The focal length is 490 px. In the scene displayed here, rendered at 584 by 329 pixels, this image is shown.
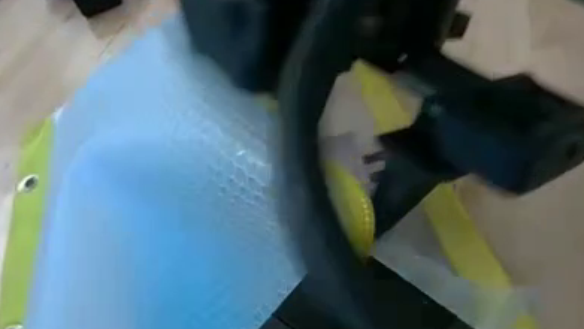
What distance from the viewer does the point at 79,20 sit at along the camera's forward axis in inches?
18.32

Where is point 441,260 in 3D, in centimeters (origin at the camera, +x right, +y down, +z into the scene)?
(6.5, 4.2, 20.6)

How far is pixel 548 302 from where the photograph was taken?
19.5 cm

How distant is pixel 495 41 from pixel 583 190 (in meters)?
0.127

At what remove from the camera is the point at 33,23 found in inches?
19.10

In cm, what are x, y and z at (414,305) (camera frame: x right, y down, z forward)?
(2.0, 2.3, 7.7)

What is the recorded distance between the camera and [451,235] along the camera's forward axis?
0.215 meters

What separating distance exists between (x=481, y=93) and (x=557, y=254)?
10.4 cm

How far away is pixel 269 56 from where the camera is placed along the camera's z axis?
0.146 m

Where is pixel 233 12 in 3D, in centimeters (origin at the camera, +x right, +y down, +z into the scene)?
(-1.7, -4.4, 14.3)

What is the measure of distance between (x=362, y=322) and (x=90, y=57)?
40.1cm

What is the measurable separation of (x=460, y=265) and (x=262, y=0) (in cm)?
13.7

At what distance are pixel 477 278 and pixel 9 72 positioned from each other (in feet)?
1.374

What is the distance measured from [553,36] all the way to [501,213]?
0.143 meters

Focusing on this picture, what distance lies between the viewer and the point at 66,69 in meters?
0.411

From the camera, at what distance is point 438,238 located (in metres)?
0.215

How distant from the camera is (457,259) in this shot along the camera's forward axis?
0.206m

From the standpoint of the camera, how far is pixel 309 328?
6.9 cm
